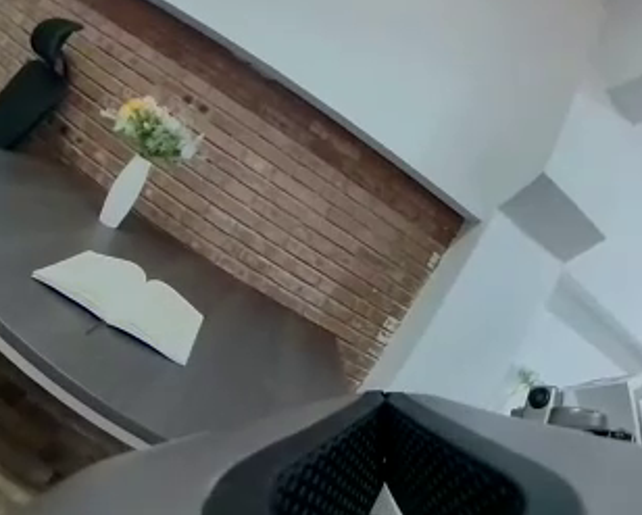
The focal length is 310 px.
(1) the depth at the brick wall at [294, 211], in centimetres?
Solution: 112.6 cm
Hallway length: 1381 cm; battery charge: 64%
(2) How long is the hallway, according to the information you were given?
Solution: The hallway is 1381 cm long.
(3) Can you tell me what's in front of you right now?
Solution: I see a tilted view of a dark table holding an open book and a vase of flowers, with a brick wall behind it, a black chair to one side and my gripper at the bottom edge.
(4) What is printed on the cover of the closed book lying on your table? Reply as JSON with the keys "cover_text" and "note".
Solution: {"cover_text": null, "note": "The book is lying open, not closed, so its front cover can't be seen."}
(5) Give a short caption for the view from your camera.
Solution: Table beside a brick wall
